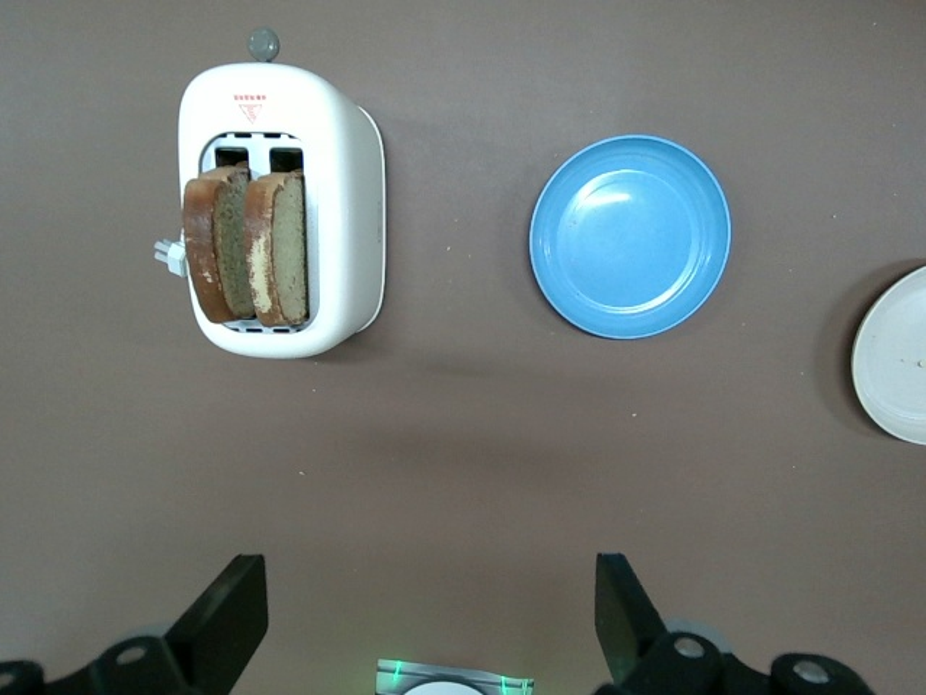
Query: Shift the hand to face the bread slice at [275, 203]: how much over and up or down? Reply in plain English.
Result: Lining the jaws up with the bread slice at [275, 203] requires a translation of 116mm left and 142mm up.
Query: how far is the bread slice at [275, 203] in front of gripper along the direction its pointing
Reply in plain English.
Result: The fingertips would draw level with the bread slice at [275, 203] after a forward move of 216mm.
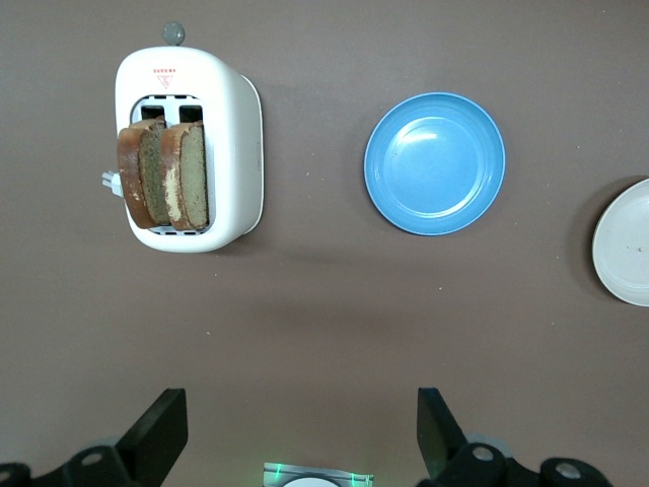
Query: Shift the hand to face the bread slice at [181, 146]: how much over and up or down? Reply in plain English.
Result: Lining the jaws up with the bread slice at [181, 146] requires a translation of 128mm left and 139mm up.
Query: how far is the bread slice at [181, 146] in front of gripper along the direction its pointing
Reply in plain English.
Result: The fingertips would draw level with the bread slice at [181, 146] after a forward move of 217mm.
